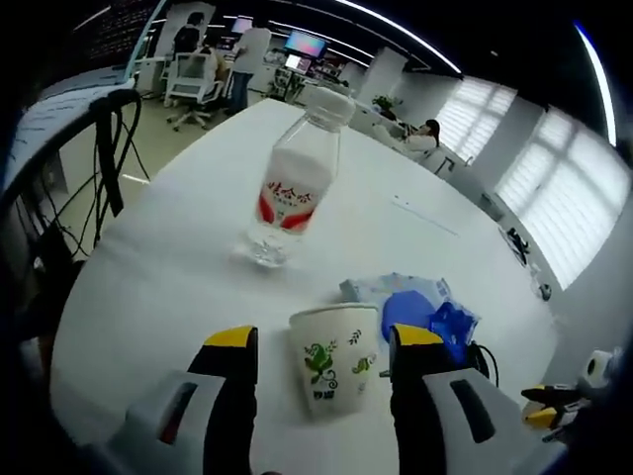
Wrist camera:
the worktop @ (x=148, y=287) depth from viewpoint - 5.6 in
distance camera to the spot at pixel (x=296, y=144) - 5.2 in
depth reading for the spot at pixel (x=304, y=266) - 9.5 in
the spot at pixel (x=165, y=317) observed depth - 5.3 in
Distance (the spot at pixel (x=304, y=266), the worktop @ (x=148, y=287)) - 6.9 in
